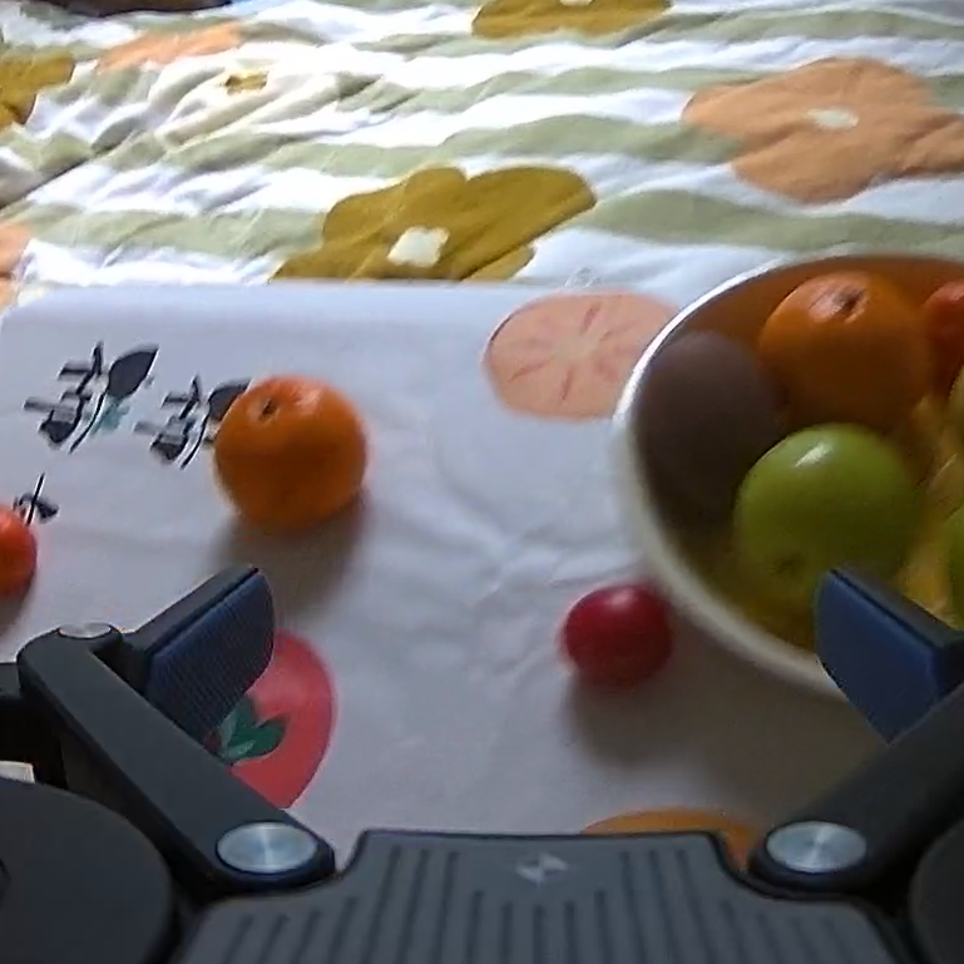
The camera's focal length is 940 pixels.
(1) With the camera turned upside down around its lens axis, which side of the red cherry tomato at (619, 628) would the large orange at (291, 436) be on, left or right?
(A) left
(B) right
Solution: B
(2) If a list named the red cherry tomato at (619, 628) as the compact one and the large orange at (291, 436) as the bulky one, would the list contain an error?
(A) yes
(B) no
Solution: B
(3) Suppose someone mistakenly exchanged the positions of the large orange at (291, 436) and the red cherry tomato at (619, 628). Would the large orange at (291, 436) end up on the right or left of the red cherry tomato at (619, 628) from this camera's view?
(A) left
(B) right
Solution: B
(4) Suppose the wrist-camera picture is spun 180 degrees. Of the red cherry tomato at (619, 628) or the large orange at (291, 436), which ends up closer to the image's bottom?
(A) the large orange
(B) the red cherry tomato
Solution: A
